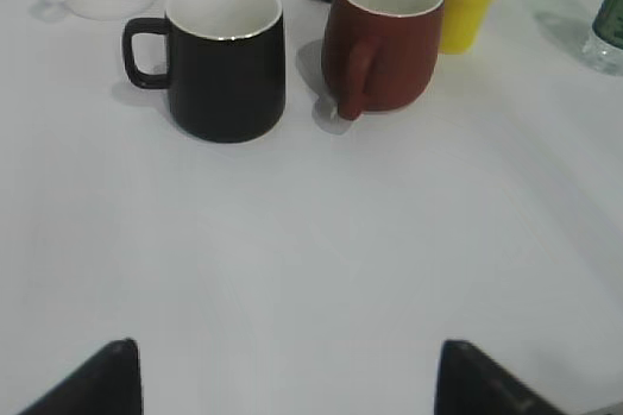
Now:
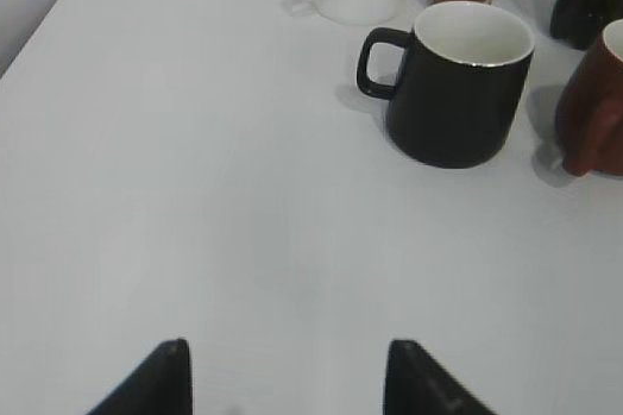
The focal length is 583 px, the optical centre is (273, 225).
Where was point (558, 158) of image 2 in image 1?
[333, 108]
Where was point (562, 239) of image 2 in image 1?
[355, 180]
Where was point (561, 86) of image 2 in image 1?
[320, 40]
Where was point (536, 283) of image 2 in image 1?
[342, 227]
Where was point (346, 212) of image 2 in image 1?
[154, 210]
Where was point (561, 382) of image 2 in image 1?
[383, 308]
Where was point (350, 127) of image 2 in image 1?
[136, 124]
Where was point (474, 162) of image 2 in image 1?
[263, 130]
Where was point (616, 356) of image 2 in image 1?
[420, 270]
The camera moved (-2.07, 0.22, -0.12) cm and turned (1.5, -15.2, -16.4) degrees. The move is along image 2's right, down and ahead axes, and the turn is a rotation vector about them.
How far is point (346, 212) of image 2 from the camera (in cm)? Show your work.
Match in image 1: (154, 210)
Lens distortion: small
With the camera's turn undone = (154, 210) rotated by (-1.5, 15.2, 16.4) degrees = (315, 215)
Parallax in x = 315 - 346 = -31 px
Pixels from centre = 315 - 273 = 42 px
Depth = (focal length × move right - pixels from centre × move ahead) / parallax = (583 × (-2.07) - 42 × (-0.12)) / (-31) = (-1206.81 - (-5.04)) / (-31) = -1201.77 / (-31) = 38.8 cm
